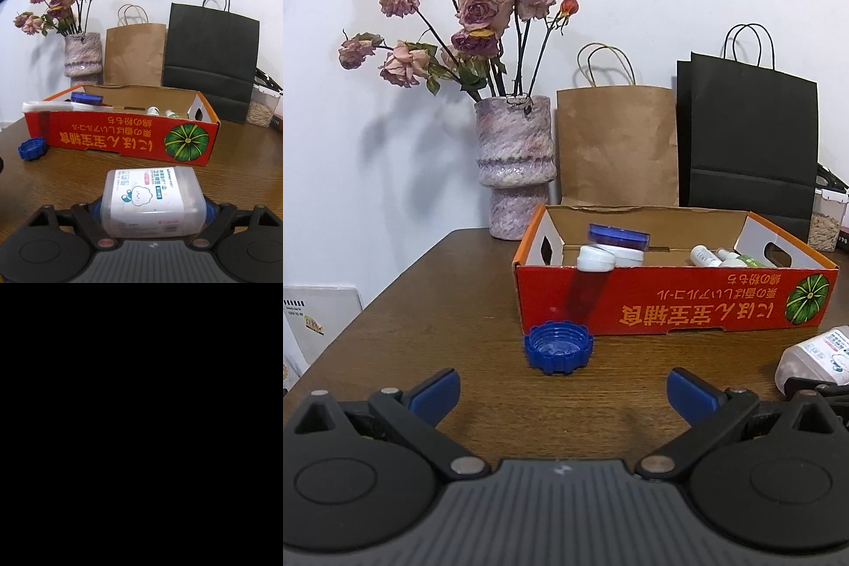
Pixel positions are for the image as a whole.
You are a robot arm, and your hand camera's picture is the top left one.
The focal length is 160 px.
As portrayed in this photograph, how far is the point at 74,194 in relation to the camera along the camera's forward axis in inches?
6.82

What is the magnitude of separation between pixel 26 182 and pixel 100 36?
19.16 inches

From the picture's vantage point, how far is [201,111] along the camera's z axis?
11.75 inches

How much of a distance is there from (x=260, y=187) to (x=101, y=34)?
0.643 metres

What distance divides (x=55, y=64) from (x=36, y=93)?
19.7 cm

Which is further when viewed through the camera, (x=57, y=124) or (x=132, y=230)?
(x=57, y=124)

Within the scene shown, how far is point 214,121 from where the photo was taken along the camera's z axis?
0.663 feet

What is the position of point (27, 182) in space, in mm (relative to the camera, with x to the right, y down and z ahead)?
(-163, 53, 182)

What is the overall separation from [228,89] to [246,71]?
78 millimetres

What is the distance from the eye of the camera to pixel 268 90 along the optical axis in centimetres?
33.7

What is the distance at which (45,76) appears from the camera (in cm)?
62.1

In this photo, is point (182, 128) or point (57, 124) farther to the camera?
point (57, 124)

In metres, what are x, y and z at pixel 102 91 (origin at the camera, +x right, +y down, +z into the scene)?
(-0.110, -0.141, 0.431)

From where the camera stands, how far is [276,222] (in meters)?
0.054

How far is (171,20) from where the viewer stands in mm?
339

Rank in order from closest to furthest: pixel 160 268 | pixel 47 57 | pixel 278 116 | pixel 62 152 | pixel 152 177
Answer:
pixel 160 268
pixel 152 177
pixel 62 152
pixel 278 116
pixel 47 57

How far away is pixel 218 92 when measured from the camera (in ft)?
1.276
